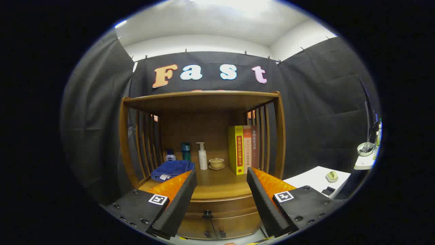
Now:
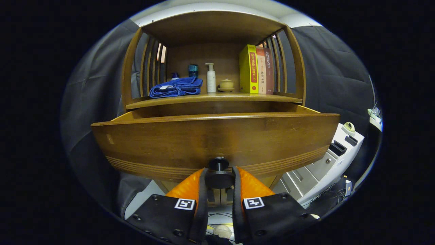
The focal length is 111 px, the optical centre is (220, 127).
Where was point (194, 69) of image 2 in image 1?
[187, 149]
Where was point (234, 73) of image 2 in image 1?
[223, 148]
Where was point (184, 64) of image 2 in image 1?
[176, 137]
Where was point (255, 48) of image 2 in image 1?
[242, 130]
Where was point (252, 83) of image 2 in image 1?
[238, 167]
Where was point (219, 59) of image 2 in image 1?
[209, 133]
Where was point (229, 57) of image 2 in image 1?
[219, 131]
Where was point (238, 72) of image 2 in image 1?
[227, 147]
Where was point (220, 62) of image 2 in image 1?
[210, 138]
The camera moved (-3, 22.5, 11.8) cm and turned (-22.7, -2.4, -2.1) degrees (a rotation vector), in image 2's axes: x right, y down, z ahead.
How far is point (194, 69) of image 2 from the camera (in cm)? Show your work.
Same point in image 1: (187, 149)
Lens distortion: too large to triangulate
Estimated depth: about 48.6 cm
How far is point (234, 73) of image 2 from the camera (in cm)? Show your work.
Same point in image 1: (223, 148)
Lens distortion: too large to triangulate
Estimated depth: about 55.5 cm
